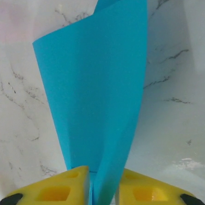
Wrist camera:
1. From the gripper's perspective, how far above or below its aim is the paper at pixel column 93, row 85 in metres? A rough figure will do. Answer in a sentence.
The vertical component of the paper at pixel column 93, row 85's offset from the gripper axis, in the wrist image, is 0.04m up.
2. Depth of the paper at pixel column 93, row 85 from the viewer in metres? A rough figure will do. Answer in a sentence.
The range from the camera to the paper at pixel column 93, row 85 is 0.10m.
